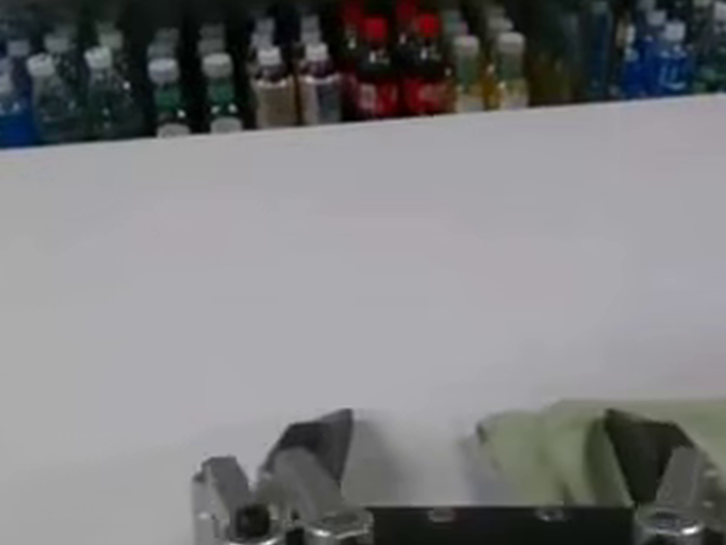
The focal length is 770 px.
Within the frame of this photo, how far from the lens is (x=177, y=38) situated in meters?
1.147

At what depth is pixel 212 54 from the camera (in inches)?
43.12

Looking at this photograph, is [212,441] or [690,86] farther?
[690,86]

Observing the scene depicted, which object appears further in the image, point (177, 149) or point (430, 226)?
point (177, 149)

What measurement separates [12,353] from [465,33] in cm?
98.9

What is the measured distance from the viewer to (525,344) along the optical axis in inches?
10.24

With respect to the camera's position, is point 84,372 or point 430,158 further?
point 430,158

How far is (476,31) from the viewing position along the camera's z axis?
1.188 m

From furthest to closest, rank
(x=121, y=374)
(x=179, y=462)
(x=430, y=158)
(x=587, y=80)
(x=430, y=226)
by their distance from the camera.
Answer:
(x=587, y=80)
(x=430, y=158)
(x=430, y=226)
(x=121, y=374)
(x=179, y=462)

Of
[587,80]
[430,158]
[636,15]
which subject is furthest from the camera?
[636,15]

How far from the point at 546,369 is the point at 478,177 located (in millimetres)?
127

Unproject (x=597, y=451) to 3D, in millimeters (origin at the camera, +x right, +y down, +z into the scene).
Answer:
(69, 52, 221)

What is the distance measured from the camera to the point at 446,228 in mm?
318

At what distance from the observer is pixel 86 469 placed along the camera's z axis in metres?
0.228

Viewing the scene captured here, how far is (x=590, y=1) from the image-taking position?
3.241 feet

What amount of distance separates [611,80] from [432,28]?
267 millimetres

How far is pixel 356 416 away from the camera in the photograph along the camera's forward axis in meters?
0.239

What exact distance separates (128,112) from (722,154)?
0.901 metres

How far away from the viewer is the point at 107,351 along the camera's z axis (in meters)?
0.268

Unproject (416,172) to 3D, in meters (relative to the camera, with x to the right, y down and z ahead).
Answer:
(0.026, -0.047, 0.357)

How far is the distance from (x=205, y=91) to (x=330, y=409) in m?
0.948

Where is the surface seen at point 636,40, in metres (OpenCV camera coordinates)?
(0.437, -0.369, 1.174)

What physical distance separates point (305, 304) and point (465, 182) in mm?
108
